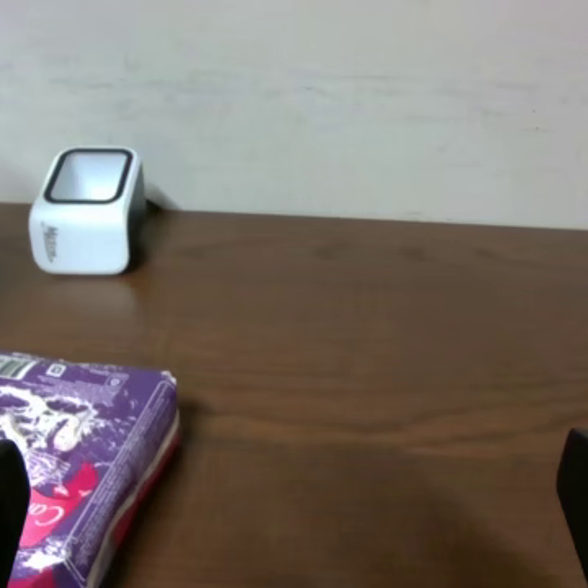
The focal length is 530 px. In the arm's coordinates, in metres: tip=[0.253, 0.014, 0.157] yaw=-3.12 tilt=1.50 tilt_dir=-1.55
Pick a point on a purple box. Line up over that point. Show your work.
Purple box: pixel (85, 415)
Spot straight below the gripper: below the picture
Offset right in the picture ≈ -0.094 m
Offset up in the picture ≈ 0.126 m
Picture right, in the arm's axes = (cos(yaw), sin(yaw)) = (cos(-3.12), sin(-3.12)) = (-1.000, -0.022)
Picture up, in the arm's axes = (-sin(yaw), cos(yaw)) = (0.022, -1.000)
Move = offset right · picture right + offset up · picture up = -0.094 · (-1.000, -0.022) + 0.126 · (0.022, -1.000) = (0.097, -0.124) m
Target = tip + move = (0.253, 0.014) + (0.097, -0.124) = (0.350, -0.110) m
Distance to move = √(0.097² + (-0.124)²) = 0.157 m
Lined up before the move (within 0.02 m)? 0.157 ≥ 0.02, so no
